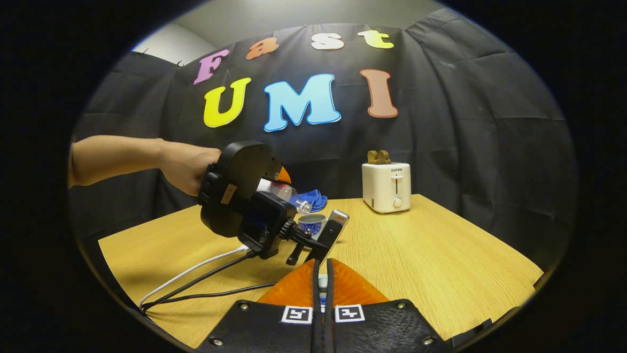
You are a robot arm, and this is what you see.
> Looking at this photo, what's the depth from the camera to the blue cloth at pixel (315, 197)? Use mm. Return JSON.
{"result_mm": 672}
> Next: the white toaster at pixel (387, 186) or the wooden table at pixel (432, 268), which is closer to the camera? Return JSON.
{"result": "wooden table"}
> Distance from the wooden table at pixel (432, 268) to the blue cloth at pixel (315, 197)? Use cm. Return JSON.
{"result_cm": 52.6}
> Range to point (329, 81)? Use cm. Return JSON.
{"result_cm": 70.7}
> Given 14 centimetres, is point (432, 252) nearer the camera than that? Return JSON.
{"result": false}
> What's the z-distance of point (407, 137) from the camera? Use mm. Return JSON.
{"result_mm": 689}
